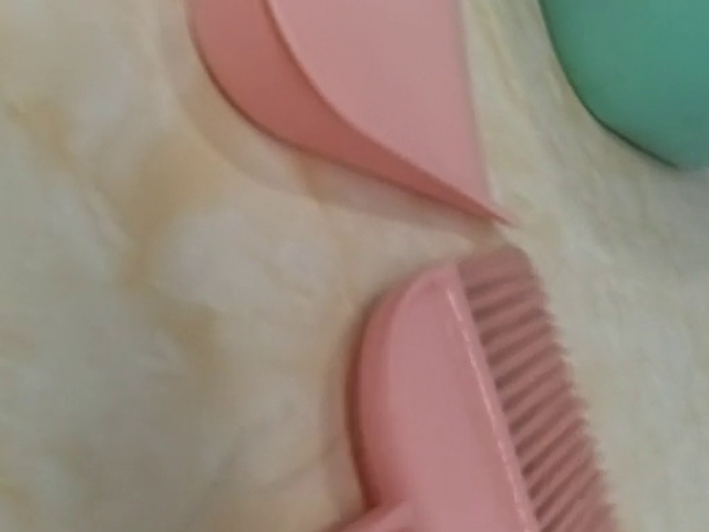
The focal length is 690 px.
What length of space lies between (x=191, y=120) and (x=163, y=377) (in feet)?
0.204

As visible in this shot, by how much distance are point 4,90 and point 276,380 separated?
88mm

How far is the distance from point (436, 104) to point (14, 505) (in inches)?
7.10

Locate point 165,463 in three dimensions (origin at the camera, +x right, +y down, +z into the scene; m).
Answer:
(-0.039, 0.040, 0.136)

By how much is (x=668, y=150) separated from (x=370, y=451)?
0.877 ft

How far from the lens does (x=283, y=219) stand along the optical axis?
17.5cm

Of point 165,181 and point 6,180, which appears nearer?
point 6,180

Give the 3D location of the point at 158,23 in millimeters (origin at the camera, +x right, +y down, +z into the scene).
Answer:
(-48, -60, 162)

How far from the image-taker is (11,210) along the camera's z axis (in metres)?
0.127

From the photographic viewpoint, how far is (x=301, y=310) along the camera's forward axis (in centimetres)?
17.1

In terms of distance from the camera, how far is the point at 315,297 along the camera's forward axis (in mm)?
175

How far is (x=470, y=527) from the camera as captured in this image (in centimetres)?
17.6

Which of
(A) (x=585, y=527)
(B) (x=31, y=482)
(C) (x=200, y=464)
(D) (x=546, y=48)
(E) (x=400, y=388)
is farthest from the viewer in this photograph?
(D) (x=546, y=48)

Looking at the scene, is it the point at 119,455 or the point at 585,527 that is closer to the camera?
the point at 119,455

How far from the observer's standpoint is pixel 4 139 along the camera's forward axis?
12.9 cm

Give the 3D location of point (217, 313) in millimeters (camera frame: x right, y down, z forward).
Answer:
(-31, 11, 154)

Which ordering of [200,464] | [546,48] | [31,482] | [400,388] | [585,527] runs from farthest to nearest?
[546,48], [585,527], [400,388], [200,464], [31,482]

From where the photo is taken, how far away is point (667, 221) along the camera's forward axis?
36.5 cm

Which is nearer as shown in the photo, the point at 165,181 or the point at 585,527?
the point at 165,181

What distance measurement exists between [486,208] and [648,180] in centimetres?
18.0

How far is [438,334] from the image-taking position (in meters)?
0.185

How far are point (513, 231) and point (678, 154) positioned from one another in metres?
0.166

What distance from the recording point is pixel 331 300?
179mm
